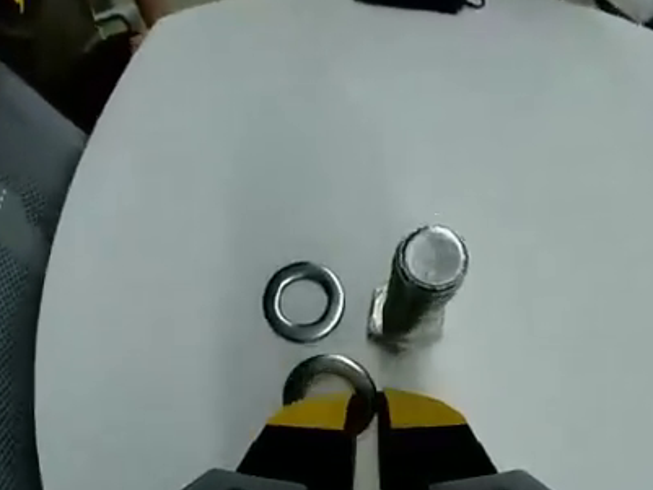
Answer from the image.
When you look at this picture and think about how far things are from the camera, which would you say is nearer, the short steel threaded stud @ (416, 282) or pixel (411, 197)?
The short steel threaded stud @ (416, 282)

What's the z-distance of the white table @ (593, 144) from the camera? Roughly is fine.
Approx. 7 inches

Estimate the distance from the camera to pixel (199, 303). Roughly is fine.
Approx. 6 inches

